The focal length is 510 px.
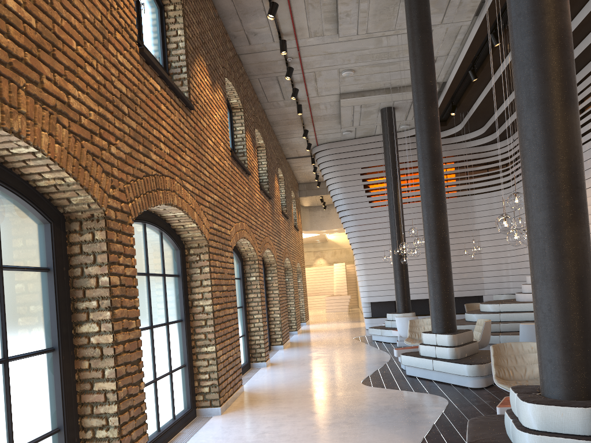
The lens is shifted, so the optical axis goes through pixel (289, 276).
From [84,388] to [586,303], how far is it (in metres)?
3.51

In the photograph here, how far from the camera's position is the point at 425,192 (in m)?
7.74

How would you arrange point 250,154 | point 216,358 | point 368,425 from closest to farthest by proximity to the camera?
point 368,425, point 216,358, point 250,154

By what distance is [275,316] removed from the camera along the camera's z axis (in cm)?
1318

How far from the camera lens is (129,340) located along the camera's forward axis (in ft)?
13.3

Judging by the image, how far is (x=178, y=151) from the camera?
5615mm

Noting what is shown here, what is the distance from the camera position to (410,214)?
15914mm

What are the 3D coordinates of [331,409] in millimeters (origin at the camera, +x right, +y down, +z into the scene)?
(525, 1669, 6369)

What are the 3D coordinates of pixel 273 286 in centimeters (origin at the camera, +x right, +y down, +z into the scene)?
(-41, 26, 1320)

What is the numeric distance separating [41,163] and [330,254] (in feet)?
113

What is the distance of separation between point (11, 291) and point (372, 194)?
45.8 feet

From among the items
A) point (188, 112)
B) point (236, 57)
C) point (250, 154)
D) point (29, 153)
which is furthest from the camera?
point (250, 154)

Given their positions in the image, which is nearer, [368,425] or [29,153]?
[29,153]

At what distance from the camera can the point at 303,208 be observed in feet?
94.6

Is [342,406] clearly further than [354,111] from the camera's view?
No

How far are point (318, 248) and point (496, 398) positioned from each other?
102 feet

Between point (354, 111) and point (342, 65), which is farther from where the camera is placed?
point (354, 111)

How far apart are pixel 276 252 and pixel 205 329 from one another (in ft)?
22.7

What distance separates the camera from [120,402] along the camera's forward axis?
12.4 ft

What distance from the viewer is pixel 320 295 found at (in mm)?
34913

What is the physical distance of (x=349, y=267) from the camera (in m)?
35.1

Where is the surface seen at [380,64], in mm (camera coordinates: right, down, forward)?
(1933, -4495, 10802)

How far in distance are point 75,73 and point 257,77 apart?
802 centimetres
